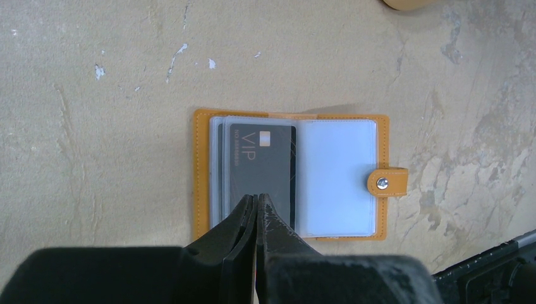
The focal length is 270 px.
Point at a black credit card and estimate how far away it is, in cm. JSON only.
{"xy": [263, 142], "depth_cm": 19.7}
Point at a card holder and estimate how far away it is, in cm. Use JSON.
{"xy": [332, 134], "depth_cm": 21.4}
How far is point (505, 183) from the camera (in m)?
0.355
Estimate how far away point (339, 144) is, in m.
0.215
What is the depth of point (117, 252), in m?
0.032
